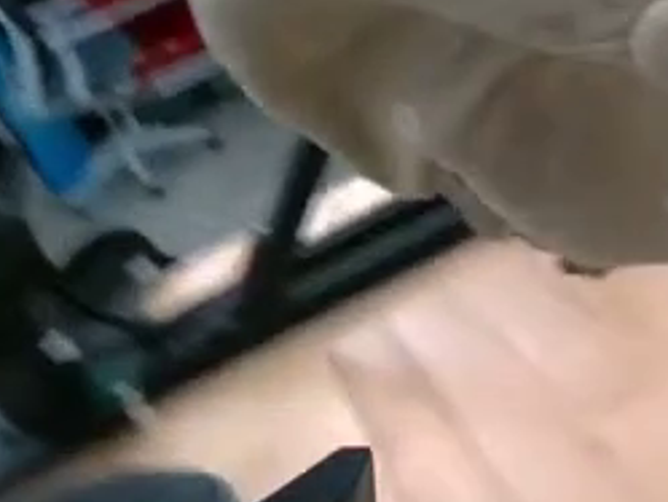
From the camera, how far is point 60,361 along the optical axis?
55.6 cm

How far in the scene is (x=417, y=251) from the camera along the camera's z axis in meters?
0.588

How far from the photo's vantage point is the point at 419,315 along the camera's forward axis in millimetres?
530

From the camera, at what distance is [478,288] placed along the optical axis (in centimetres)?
52.4

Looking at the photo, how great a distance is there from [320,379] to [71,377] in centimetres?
15.6

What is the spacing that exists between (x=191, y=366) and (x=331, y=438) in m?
0.151

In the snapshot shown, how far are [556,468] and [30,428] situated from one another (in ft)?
1.077

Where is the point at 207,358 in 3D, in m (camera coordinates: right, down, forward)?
(-0.079, 0.071, 0.582)

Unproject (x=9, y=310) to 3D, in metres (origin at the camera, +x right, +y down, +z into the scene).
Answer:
(-0.178, 0.035, 0.521)

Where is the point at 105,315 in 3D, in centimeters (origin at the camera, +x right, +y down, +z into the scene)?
(-14.2, 4.3, 58.4)

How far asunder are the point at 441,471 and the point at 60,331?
10.86 inches

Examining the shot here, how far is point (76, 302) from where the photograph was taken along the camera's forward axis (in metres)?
0.566

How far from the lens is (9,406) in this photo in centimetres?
53.8

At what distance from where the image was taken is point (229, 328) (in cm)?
57.5

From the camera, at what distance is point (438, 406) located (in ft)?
1.453

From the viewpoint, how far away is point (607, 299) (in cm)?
45.8
